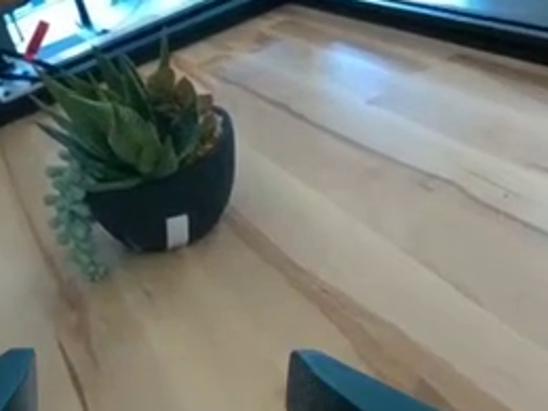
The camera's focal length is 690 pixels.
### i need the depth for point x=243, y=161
Around 0.487 meters.

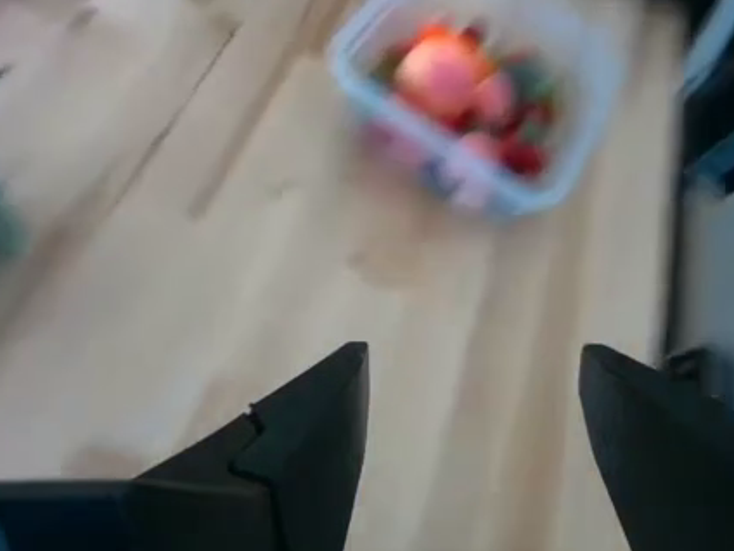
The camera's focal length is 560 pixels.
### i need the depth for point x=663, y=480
Around 0.073 meters.

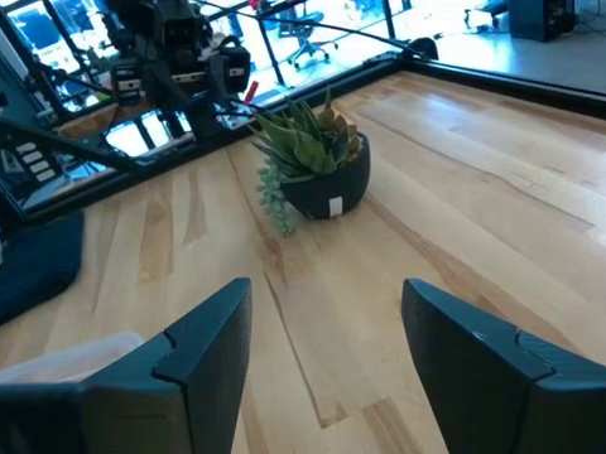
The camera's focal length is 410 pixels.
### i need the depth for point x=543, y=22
Around 3.295 meters.

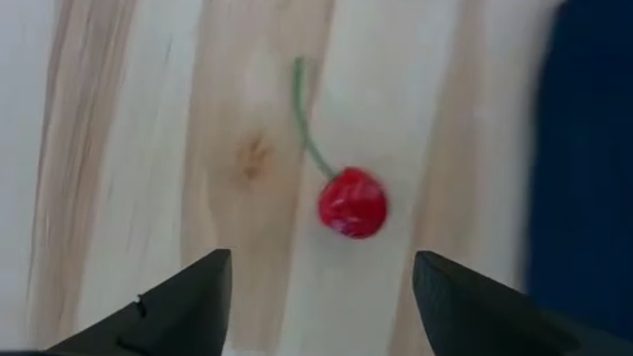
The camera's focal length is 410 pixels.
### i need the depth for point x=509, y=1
Around 0.197 meters.

